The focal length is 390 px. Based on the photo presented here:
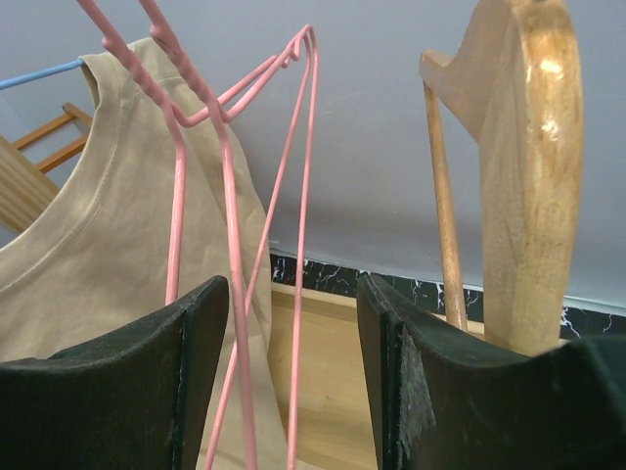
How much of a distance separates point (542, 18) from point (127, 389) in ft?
0.36

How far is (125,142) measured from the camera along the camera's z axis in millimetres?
325

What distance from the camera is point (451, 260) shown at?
8.46 inches

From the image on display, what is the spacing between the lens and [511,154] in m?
0.09

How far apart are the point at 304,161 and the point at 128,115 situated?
10.11 inches

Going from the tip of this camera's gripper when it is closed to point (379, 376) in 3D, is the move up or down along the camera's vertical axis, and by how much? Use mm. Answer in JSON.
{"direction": "down", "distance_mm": 23}

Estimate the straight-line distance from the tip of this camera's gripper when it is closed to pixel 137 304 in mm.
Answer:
248

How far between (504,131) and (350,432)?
489 millimetres

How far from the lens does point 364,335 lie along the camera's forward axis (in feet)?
0.43

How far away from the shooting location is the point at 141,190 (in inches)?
13.41

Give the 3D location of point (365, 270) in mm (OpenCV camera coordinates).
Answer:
(88, 54, 655)

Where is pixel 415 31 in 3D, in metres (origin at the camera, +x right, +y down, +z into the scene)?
(0.099, -0.202, 0.372)

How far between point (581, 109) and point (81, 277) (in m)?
0.32

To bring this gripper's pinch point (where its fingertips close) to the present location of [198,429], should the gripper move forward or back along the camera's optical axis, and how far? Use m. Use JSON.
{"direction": "back", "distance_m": 0.042}

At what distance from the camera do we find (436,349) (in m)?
0.07

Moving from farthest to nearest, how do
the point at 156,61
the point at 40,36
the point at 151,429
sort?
the point at 40,36
the point at 156,61
the point at 151,429

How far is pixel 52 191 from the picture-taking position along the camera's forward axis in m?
0.31

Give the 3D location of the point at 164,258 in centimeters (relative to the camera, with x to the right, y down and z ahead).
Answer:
(-14.3, 1.9, 37.0)

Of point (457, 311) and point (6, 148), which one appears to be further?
point (6, 148)

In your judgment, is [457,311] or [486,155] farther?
[457,311]

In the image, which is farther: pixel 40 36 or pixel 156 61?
pixel 40 36

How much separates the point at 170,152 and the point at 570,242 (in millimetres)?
360

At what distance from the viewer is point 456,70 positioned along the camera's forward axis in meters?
0.15

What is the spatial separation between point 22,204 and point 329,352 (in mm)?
418

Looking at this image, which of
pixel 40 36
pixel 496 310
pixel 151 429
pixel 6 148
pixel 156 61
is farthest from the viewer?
pixel 40 36

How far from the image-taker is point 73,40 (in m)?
0.49

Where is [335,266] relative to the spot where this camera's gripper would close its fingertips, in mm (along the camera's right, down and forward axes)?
(47, 32, 520)
